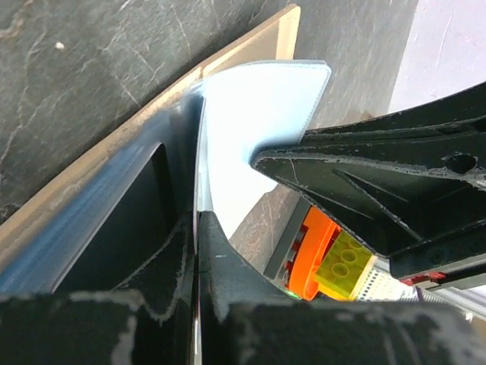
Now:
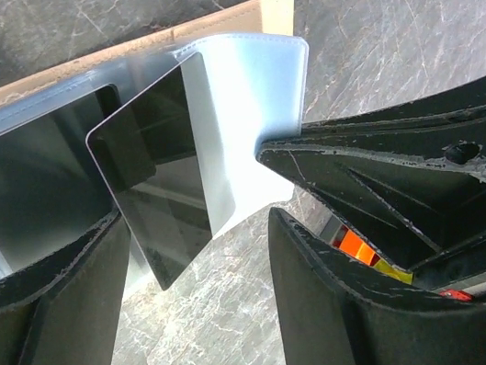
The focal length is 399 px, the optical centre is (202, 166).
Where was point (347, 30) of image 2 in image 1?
[318, 54]
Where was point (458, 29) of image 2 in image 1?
[382, 34]
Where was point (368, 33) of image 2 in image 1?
[330, 52]
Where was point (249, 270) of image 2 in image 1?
hidden
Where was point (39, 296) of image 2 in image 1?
on the gripper
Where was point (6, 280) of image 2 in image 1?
on the gripper
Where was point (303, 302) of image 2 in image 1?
on the gripper
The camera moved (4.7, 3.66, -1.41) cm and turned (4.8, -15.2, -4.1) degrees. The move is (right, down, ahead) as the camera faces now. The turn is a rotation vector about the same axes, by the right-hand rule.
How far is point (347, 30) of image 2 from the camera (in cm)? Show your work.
Same point in image 1: (318, 54)
Lens distortion: small
With the camera's turn undone = (318, 54) rotated by (-4.8, 15.2, 4.1) degrees = (449, 91)
Shift in x = 449 − 347 = 102 px
Pixels from centre = 449 − 202 = 247 px
Depth = (focal length × move right − pixels from centre × move ahead) ÷ shift = (399 × 4.7 − 247 × (-1.41)) ÷ 102 = (1875.3 − (-348.27)) ÷ 102 = 2223.57 ÷ 102 = 21.8 cm
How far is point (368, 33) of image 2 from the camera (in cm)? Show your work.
Same point in image 1: (330, 52)
Lens distortion: small
With the camera's turn undone = (330, 52) rotated by (-4.8, 15.2, 4.1) degrees = (465, 89)
Shift in x = 465 − 368 = 97 px
Pixels from centre = 465 − 202 = 263 px
Depth = (focal length × move right − pixels from centre × move ahead) ÷ shift = (399 × 4.7 − 263 × (-1.41)) ÷ 97 = (1875.3 − (-370.83)) ÷ 97 = 2246.13 ÷ 97 = 23.2 cm
